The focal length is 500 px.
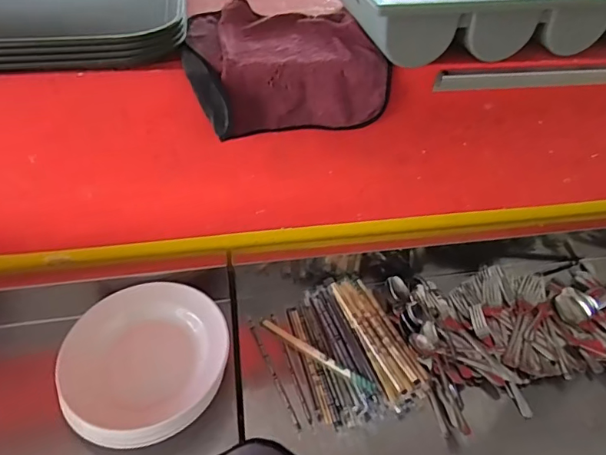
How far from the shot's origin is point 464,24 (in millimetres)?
602

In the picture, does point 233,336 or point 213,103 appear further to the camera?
point 233,336

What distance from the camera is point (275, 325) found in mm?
840

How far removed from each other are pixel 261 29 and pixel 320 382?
523mm

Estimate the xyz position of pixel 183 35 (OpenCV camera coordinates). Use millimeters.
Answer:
(-149, -240, 618)

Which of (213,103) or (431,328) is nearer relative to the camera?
(213,103)

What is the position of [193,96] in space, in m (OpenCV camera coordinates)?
(-0.138, -0.166, 0.628)

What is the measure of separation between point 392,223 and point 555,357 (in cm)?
33.8

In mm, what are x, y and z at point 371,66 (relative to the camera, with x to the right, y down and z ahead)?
(88, -208, 630)

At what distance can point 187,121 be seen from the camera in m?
0.66

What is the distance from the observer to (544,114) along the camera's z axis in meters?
0.73

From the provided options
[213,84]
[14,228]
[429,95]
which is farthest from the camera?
[14,228]

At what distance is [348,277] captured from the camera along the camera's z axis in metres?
0.88

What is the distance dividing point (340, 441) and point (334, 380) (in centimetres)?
8.4

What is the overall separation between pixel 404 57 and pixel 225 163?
295mm

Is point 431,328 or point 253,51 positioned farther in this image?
point 431,328

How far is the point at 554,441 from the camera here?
765 millimetres

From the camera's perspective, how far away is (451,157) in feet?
2.57

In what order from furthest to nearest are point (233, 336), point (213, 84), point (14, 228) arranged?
point (233, 336) → point (14, 228) → point (213, 84)

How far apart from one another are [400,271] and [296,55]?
0.45 meters

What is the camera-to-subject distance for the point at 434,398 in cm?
76.5

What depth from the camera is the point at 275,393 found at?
76.4 cm

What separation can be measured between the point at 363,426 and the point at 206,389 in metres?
0.23
